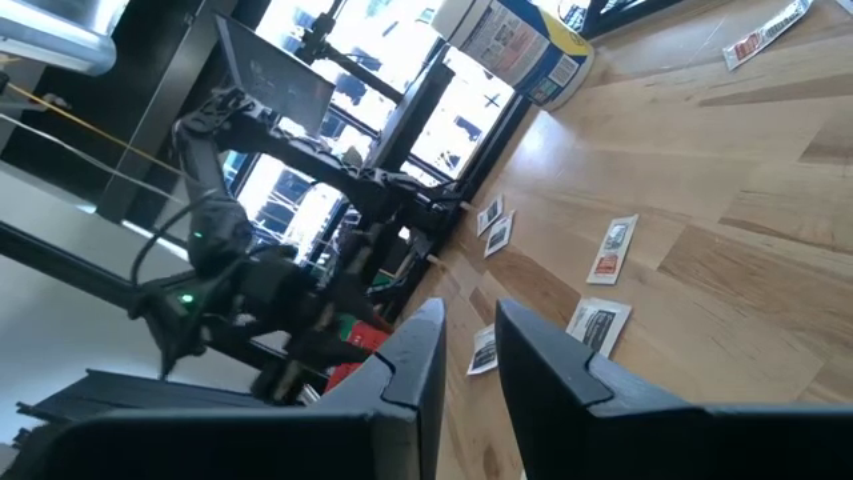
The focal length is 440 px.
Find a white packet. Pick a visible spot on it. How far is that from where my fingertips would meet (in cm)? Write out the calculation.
Where the fingertips would meet: at (476, 316), depth ~ 10.9 cm
White packet: at (608, 262), depth ~ 34.5 cm
Ahead = object depth - fingertip depth = 34.5 - 10.9 = 23.6 cm
Right of the fingertips ~ 12.7 cm
Down from the fingertips ~ -0.3 cm
Total distance = sqrt(ahead**2 + right**2 + down**2) = sqrt(23.6**2 + 12.7**2 + (-0.3)**2) = 26.8 cm
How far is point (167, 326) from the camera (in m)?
0.399
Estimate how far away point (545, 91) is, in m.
0.584
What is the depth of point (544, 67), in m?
0.559
